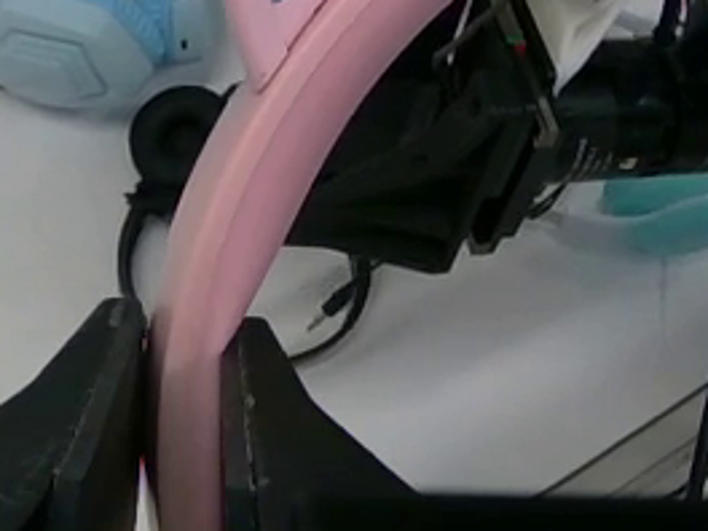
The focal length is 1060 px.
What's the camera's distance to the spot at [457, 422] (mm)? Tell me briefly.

Relative to the camera, the spot at [457, 422] sits at a depth of 635 millimetres.

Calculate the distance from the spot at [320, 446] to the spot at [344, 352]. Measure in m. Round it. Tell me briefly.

The distance separating the spot at [320, 446] and the spot at [344, 352] is roughly 0.54 metres.

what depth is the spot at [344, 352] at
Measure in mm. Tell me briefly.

The range from the camera to the spot at [344, 352] is 633 millimetres.

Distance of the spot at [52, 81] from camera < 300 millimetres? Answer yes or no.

No

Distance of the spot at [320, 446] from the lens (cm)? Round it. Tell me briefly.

In camera coordinates, the spot at [320, 446] has a depth of 10 centimetres.

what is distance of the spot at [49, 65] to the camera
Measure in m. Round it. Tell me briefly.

Seen from the camera, the spot at [49, 65] lies at a depth of 0.58 metres.

